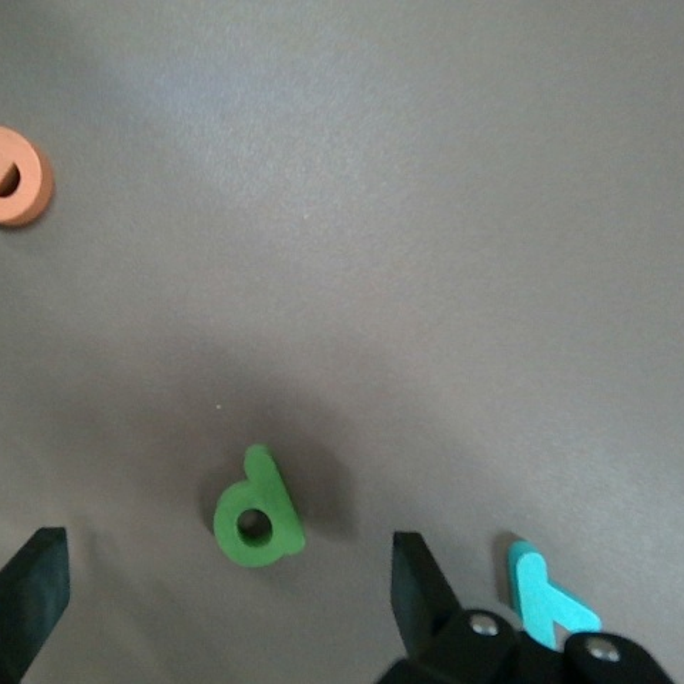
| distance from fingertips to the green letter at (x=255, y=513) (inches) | 0.4 |
